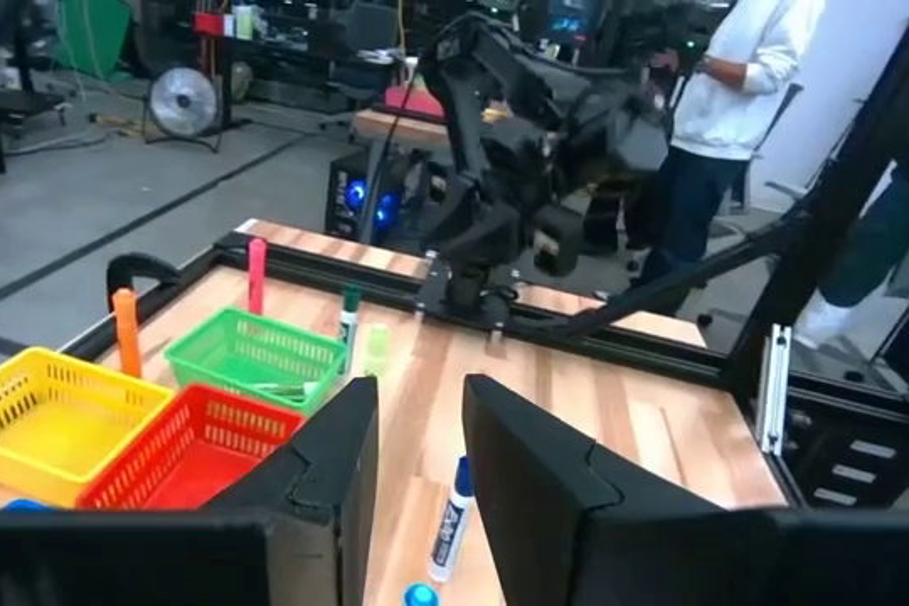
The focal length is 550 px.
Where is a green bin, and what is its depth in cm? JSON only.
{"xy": [243, 352], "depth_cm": 61.1}
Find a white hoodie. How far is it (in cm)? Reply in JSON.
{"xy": [763, 34], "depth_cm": 165.2}
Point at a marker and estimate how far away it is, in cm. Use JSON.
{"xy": [123, 297], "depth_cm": 47.8}
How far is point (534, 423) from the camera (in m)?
0.083
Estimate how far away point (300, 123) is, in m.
4.996
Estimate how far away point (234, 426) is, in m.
0.488
